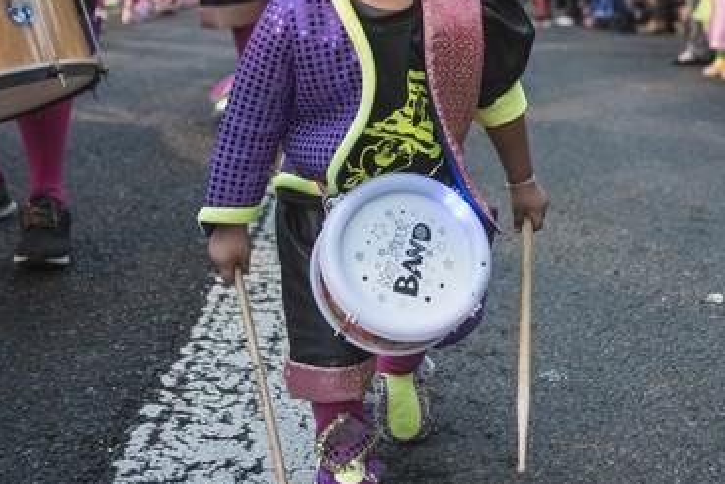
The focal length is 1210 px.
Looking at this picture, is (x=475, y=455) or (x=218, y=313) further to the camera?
(x=218, y=313)

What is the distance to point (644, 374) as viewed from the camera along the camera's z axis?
8.56ft

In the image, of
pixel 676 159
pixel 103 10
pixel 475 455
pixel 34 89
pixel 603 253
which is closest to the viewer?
pixel 475 455

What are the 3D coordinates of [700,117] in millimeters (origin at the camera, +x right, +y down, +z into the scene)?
(1805, -663, 6329)

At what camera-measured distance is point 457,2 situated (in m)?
2.05

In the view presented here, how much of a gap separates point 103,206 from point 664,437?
243 centimetres

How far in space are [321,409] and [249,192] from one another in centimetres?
39

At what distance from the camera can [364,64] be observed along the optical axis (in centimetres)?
201

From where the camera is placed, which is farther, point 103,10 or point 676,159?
point 103,10

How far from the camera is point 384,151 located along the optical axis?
205cm

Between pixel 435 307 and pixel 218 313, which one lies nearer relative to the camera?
pixel 435 307

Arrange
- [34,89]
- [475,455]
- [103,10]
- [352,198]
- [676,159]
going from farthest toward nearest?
[103,10], [676,159], [34,89], [475,455], [352,198]

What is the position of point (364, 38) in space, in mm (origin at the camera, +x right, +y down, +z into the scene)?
(3, -341, 2008)

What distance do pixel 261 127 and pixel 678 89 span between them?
5.96m

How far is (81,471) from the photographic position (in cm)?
219

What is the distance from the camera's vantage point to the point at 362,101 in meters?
2.02

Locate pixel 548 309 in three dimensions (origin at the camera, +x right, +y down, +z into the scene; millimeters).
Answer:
(473, 171, 3067)

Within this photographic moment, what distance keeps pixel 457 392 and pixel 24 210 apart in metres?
1.50

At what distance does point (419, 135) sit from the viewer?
2067 mm

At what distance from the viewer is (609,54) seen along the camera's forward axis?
10.3 metres

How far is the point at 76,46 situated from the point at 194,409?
92cm

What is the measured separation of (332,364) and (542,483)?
1.44ft

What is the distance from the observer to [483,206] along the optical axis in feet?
6.92
